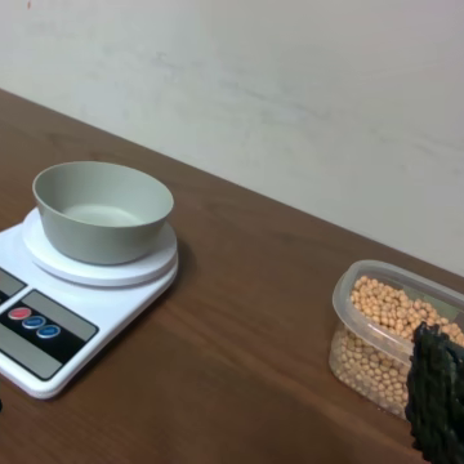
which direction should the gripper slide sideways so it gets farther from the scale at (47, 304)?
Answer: Right
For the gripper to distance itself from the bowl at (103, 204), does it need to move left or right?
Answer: Right
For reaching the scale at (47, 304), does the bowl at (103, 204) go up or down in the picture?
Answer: Down
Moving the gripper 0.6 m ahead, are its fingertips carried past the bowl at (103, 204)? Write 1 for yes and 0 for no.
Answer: 1
